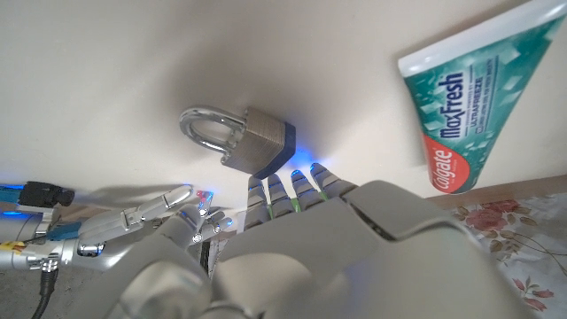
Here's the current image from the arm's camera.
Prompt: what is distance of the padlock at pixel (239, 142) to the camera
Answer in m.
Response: 0.120 m.

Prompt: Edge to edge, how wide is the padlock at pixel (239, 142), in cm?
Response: 4.0 cm.

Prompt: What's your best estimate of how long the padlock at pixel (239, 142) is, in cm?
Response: 7.1 cm.

